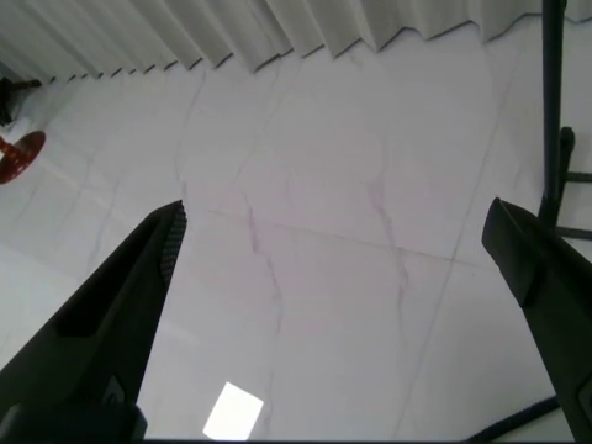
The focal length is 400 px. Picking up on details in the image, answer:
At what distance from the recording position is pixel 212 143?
1.605 m

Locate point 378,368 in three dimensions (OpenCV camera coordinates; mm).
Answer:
(181, 322, 883)

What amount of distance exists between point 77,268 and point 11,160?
4.283 ft

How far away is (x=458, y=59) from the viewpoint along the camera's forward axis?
1243 mm

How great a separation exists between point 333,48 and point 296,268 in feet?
2.860

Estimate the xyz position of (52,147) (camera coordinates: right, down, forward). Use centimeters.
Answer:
(-138.1, -42.4, 229.9)

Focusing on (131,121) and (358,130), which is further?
(131,121)

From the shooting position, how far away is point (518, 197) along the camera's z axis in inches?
35.90

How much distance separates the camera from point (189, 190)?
1.514 metres

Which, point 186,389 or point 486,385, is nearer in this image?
point 486,385

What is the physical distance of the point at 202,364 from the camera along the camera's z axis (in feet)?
3.592

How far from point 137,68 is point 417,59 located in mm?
1610

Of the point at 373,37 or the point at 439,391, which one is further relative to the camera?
the point at 373,37

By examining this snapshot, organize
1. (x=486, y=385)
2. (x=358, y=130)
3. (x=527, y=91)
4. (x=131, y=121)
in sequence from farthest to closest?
(x=131, y=121)
(x=358, y=130)
(x=527, y=91)
(x=486, y=385)

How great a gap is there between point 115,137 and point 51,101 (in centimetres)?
105.5

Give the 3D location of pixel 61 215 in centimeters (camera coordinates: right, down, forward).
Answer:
(-107.8, -3.1, 186.2)

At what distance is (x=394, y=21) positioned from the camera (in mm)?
1371

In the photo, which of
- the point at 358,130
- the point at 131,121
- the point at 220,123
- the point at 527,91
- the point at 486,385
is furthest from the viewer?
the point at 131,121

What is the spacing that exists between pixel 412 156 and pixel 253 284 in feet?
1.904

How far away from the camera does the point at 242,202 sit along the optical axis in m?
1.351

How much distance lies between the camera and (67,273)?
1.606 metres

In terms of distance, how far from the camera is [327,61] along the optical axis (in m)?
1.540

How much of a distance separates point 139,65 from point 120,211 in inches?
40.12
